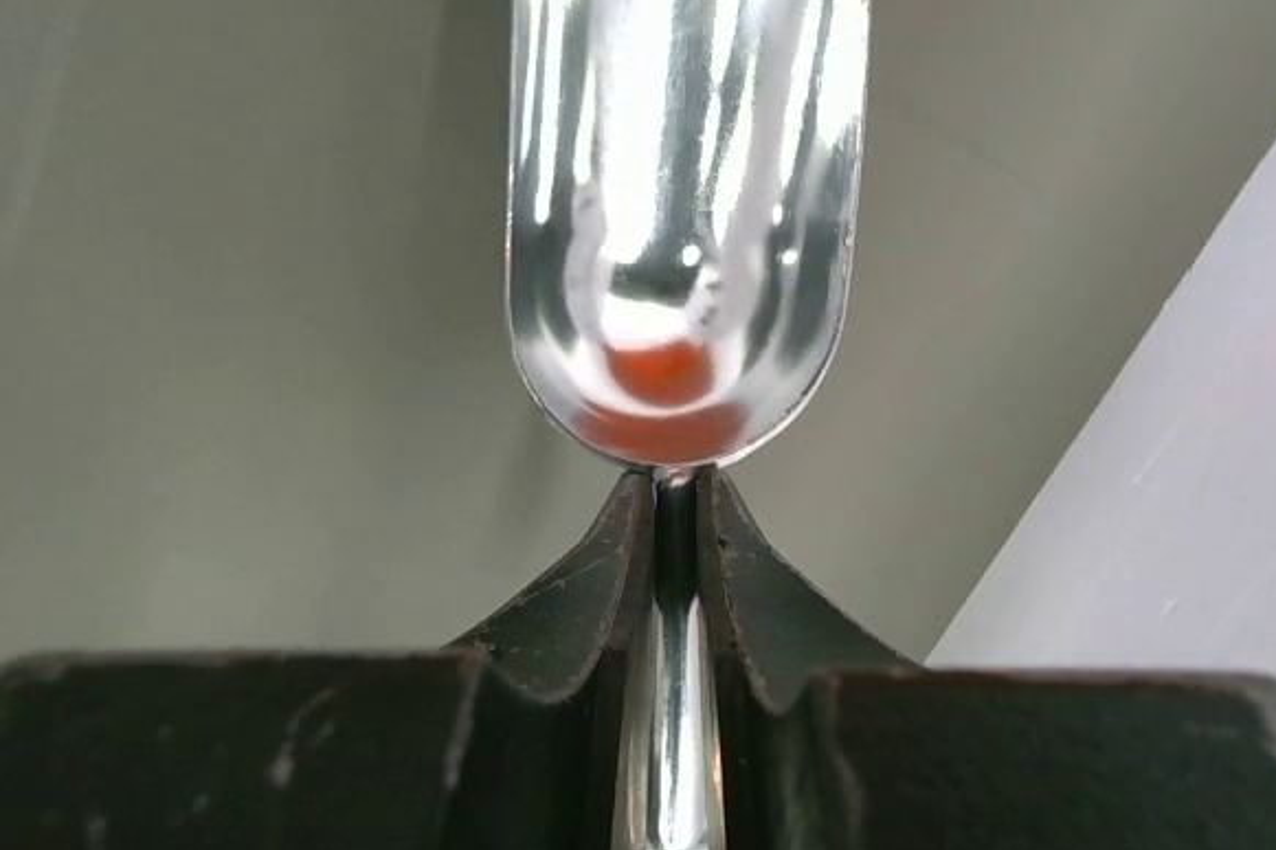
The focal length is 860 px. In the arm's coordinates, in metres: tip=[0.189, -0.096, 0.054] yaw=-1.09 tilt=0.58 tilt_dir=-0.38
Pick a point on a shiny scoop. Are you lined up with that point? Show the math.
Shiny scoop: pixel (690, 12)
Spot straight below the gripper: (586, 373)
Gap right in the picture ≈ 0.010 m
Gap up in the picture ≈ 0.075 m
Picture right, in the arm's axes = (cos(yaw), sin(yaw)) = (cos(-1.09), sin(-1.09)) = (0.462, -0.887)
Picture up, in the arm's axes = (-sin(yaw), cos(yaw)) = (0.887, 0.462)
Move = gap right × picture right + gap up × picture up = 0.010 × (0.462, -0.887) + 0.075 × (0.887, 0.462) = (0.071, 0.026) m
Goal = tip + move = (0.189, -0.096) + (0.071, 0.026) = (0.260, -0.070) m
Length of the move = √(0.071² + 0.026²) = 0.076 m
Lined up (within 0.02 m)? 0.076 ≥ 0.02, so no
